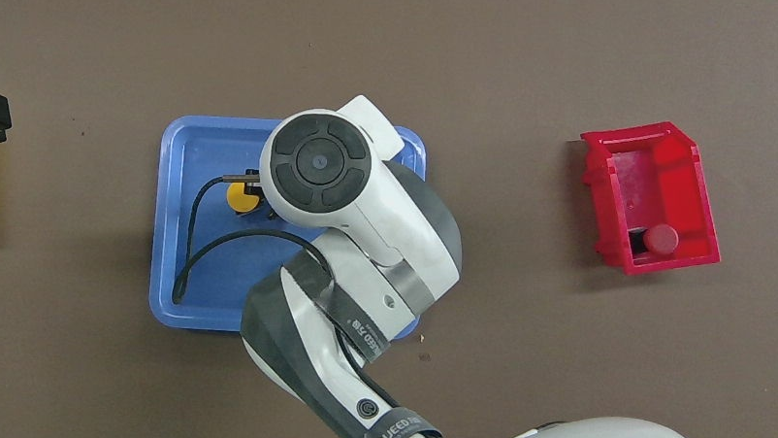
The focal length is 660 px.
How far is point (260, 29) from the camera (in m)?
0.883
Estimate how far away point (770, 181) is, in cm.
85.0
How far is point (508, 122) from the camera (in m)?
0.873
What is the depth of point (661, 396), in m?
0.823
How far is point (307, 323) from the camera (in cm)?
46.5
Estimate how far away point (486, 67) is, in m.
0.880
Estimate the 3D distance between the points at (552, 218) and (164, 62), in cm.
54.3
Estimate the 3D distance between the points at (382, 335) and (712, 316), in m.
0.592
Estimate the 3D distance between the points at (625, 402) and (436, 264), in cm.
51.0
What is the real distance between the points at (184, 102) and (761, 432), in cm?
83.1
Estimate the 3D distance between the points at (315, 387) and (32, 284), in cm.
52.6
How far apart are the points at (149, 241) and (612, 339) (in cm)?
60.0
